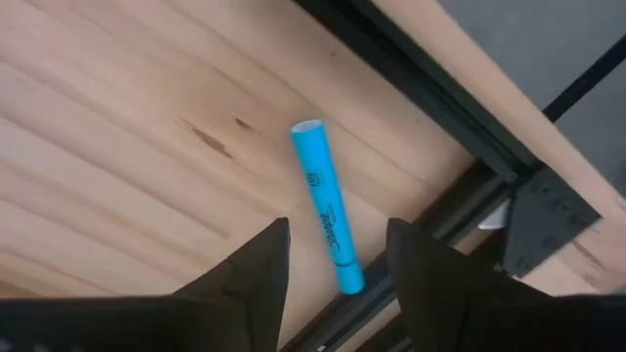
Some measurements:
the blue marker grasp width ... 15 millimeters.
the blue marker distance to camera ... 159 millimeters.
